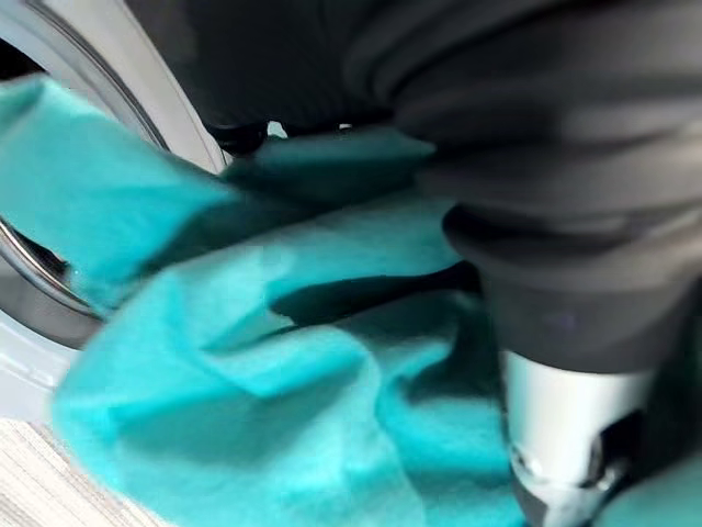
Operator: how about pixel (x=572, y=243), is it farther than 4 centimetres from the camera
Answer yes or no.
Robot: Yes.
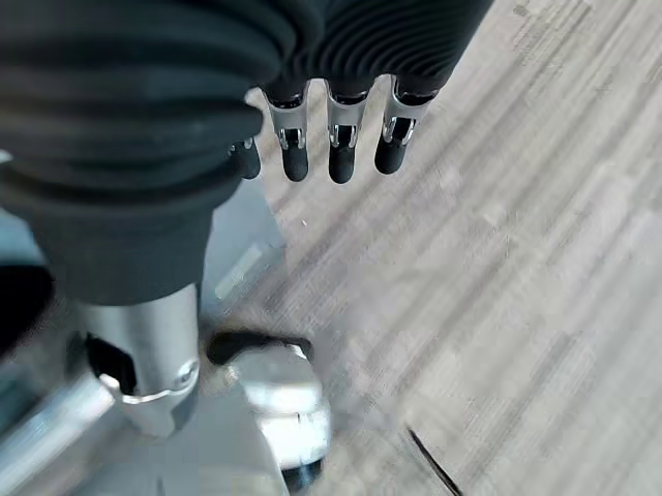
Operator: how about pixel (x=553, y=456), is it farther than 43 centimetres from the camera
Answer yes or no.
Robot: Yes.
